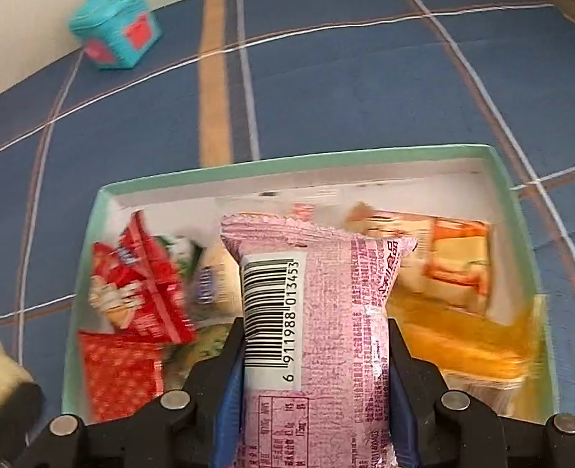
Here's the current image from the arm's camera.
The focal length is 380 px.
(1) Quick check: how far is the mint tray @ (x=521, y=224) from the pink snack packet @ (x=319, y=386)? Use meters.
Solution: 0.177 m.
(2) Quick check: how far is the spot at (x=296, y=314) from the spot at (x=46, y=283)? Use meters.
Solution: 0.285 m.
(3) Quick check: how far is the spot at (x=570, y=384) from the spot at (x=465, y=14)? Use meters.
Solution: 0.371 m.
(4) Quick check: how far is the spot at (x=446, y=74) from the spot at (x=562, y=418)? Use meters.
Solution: 0.309 m.
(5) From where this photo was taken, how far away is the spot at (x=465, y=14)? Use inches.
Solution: 13.2 in.
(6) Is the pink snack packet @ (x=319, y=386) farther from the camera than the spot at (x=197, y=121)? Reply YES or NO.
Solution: NO.
